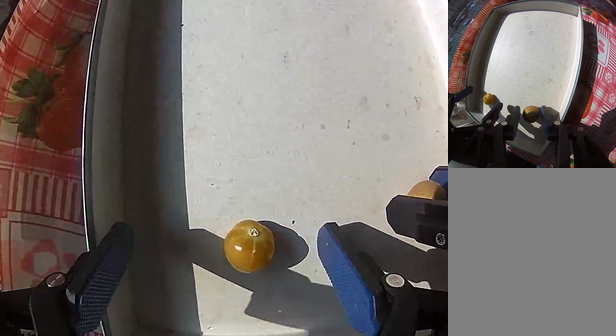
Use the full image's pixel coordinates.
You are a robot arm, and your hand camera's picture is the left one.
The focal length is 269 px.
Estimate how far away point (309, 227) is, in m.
0.129
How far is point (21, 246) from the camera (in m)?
0.123
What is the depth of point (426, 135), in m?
0.126
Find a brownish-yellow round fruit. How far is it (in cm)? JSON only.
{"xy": [426, 189], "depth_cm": 10.7}
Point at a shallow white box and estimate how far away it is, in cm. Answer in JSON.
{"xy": [101, 81], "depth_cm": 12.4}
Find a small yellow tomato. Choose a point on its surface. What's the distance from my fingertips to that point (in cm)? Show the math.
Where the fingertips would meet: at (225, 221), depth ≈ 13.1 cm
Small yellow tomato: at (249, 246), depth ≈ 11.3 cm
Ahead = object depth − fingertip depth = 11.3 − 13.1 = -1.8 cm
Right of the fingertips ≈ 1.1 cm
Down from the fingertips ≈ 0.7 cm
Distance = √(ahead² + right² + down²) = √((-1.8)² + 1.1² + 0.7²) = 2.2 cm
